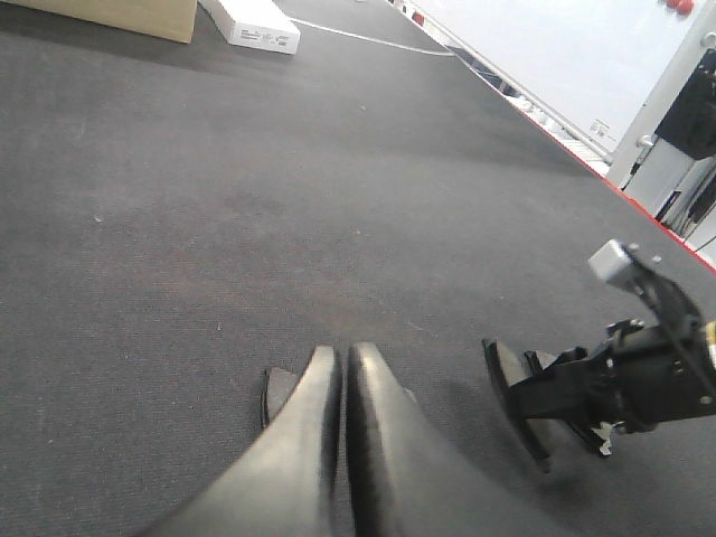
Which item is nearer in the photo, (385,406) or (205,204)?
(385,406)

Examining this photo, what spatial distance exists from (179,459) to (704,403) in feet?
1.091

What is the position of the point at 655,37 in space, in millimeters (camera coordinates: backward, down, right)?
(-1071, -400, 600)

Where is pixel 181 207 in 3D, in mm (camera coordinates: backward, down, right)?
(-585, -39, -171)

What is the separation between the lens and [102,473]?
0.340 m

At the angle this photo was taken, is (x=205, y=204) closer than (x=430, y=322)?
No

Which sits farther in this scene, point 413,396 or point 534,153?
point 534,153

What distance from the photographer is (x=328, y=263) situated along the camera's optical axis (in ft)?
1.915

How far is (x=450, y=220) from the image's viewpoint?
74.9 centimetres

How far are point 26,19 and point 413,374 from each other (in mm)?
810

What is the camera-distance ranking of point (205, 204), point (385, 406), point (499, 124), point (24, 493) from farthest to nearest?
point (499, 124) > point (205, 204) > point (24, 493) > point (385, 406)

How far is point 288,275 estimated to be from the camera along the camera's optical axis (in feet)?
1.793

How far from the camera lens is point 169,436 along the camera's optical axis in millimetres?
373

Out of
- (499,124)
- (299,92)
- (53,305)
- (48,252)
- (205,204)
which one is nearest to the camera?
(53,305)

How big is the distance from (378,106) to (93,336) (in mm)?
744

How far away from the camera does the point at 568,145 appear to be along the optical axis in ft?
4.119

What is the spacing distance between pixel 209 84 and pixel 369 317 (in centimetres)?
52.6

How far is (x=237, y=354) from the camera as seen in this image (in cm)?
44.6

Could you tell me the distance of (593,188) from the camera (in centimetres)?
103.6

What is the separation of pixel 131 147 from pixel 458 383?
0.452 meters

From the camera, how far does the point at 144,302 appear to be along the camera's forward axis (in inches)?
18.11

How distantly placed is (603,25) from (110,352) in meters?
1.197

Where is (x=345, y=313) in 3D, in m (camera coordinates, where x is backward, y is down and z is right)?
(-0.527, 0.066, 0.001)
